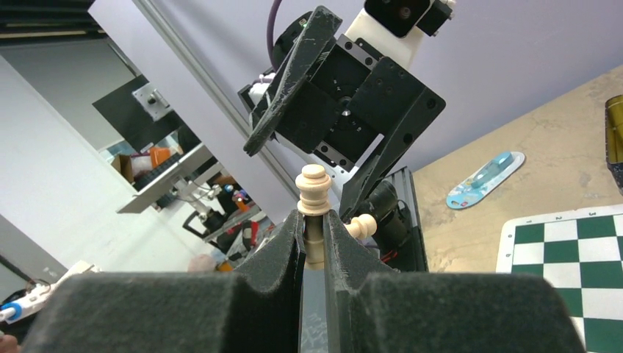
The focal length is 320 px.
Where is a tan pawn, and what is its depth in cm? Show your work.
Pixel: (312, 179)
Edges: (313, 165), (313, 268)
Apparent span = 268 − 165 = 103 px
Actual span ≈ 4.7 cm
Depth = focal length × actual span ÷ apparent span = 320 × 4.7 ÷ 103 = 14.6 cm
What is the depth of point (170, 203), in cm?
310.4
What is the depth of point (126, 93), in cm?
110.2
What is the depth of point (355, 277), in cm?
7.3
